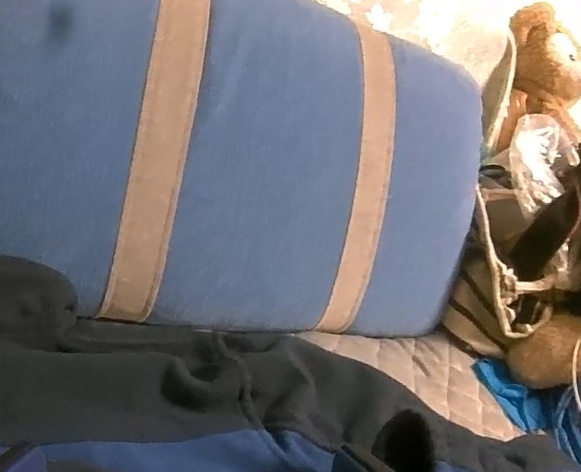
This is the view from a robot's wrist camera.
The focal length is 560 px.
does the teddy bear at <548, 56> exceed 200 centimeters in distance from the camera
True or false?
false
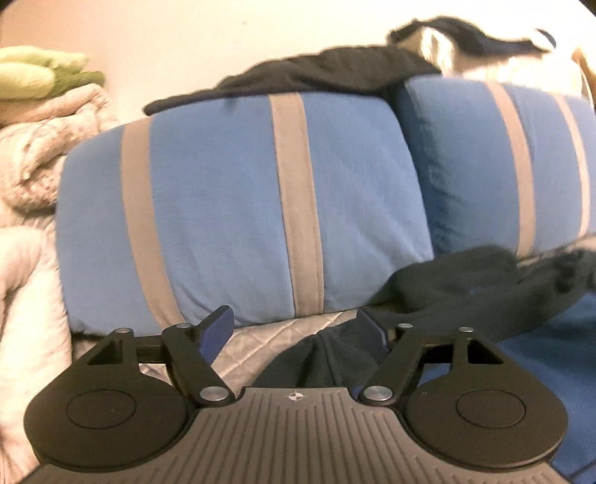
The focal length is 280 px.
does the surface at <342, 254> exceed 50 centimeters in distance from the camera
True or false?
false
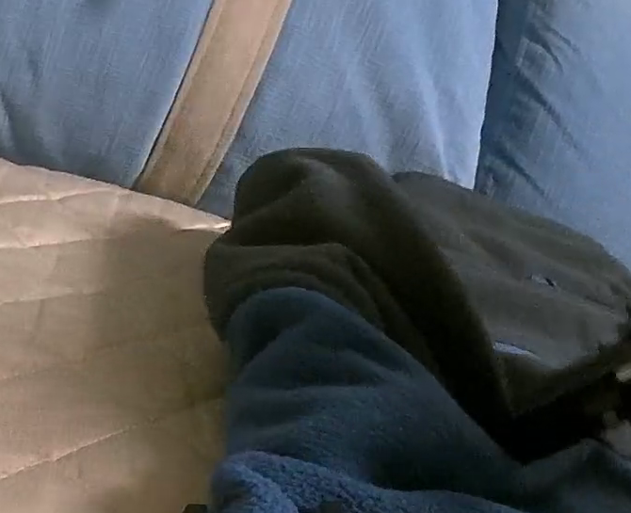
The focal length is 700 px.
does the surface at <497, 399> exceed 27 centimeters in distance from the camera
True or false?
false
